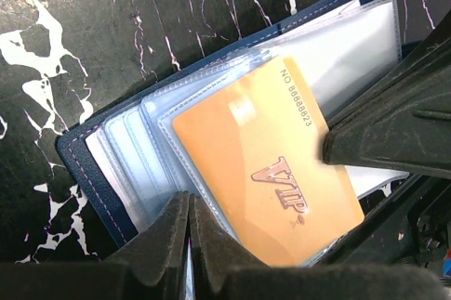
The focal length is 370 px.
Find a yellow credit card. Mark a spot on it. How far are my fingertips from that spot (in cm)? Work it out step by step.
Where the fingertips would meet: pixel (187, 203), depth ≈ 14.9 cm
Yellow credit card: pixel (253, 136), depth ≈ 14.4 cm
Forward = object depth - fingertip depth = 14.4 - 14.9 = -0.5 cm
Right of the fingertips ≈ 2.6 cm
Down from the fingertips ≈ -2.7 cm
Straight-line distance = sqrt(forward^2 + right^2 + down^2) = sqrt((-0.5)^2 + 2.6^2 + (-2.7)^2) = 3.8 cm
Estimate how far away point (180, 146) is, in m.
0.14
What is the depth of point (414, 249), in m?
0.30
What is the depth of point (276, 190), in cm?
15.1
